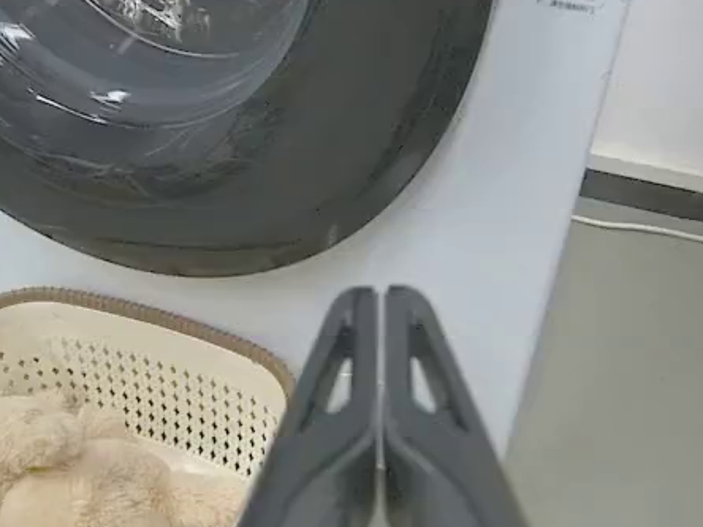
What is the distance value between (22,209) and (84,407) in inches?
8.43

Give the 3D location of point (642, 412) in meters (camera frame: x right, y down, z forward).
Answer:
(0.291, 0.148, 0.776)

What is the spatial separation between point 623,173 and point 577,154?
643 mm

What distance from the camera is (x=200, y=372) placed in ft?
2.10

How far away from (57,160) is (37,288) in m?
0.16

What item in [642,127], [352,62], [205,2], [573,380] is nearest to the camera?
[352,62]

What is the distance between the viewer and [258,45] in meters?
0.49

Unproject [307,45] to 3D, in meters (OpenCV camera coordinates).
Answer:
(-0.023, -0.116, 0.413)

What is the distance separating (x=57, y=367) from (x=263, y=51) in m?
0.35

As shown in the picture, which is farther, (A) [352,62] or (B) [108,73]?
(B) [108,73]

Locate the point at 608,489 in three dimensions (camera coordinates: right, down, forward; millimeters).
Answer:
(234, 205, 705)

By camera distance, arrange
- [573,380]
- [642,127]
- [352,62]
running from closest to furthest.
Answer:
1. [352,62]
2. [573,380]
3. [642,127]

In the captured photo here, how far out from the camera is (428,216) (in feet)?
1.60

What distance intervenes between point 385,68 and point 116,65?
243 millimetres

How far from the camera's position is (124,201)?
0.52 metres

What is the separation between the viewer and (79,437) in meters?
0.55

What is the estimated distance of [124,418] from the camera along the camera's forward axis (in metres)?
0.70

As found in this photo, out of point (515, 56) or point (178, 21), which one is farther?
point (178, 21)

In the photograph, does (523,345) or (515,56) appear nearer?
(515,56)

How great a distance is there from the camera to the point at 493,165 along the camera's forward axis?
0.45m

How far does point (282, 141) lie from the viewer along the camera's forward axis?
1.472ft

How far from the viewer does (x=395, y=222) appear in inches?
19.66

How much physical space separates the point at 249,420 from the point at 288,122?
11.40 inches
